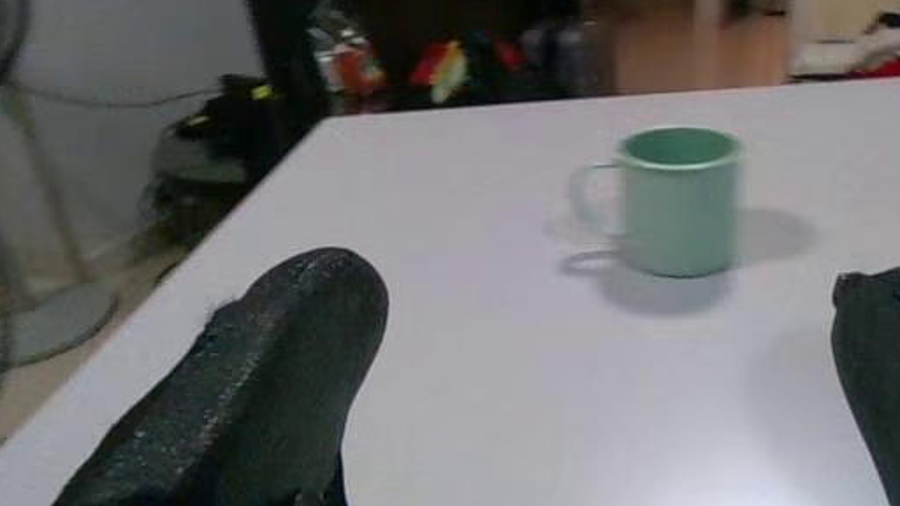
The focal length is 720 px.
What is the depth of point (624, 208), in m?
0.458
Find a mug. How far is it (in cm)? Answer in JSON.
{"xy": [675, 169], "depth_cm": 41.0}
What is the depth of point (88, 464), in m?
0.060
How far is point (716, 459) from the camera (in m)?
0.317
